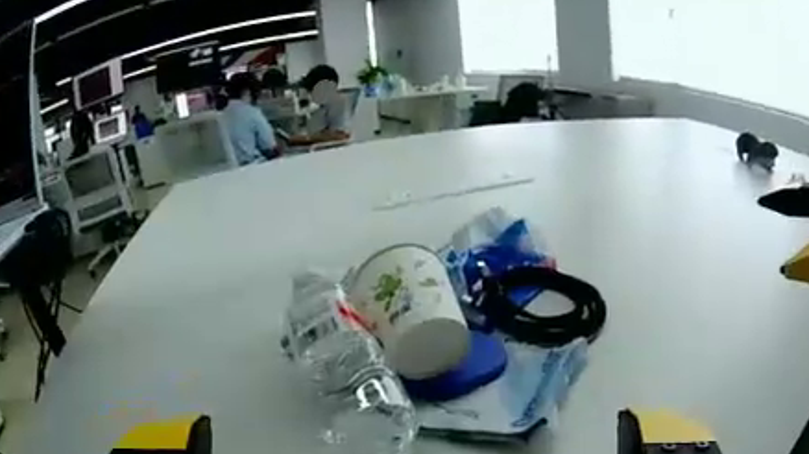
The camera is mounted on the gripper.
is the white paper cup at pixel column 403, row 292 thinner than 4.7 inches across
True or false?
true
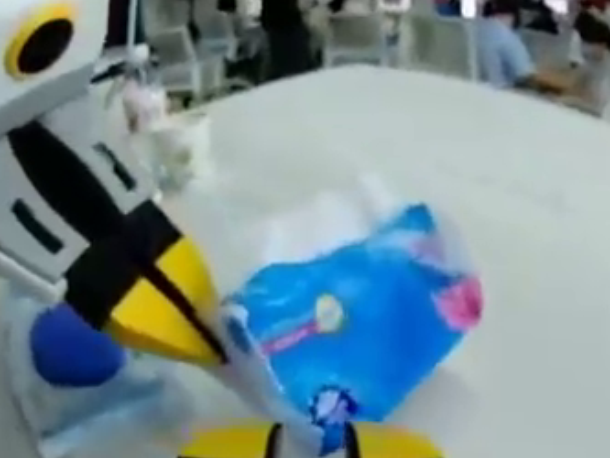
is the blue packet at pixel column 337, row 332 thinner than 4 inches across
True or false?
true
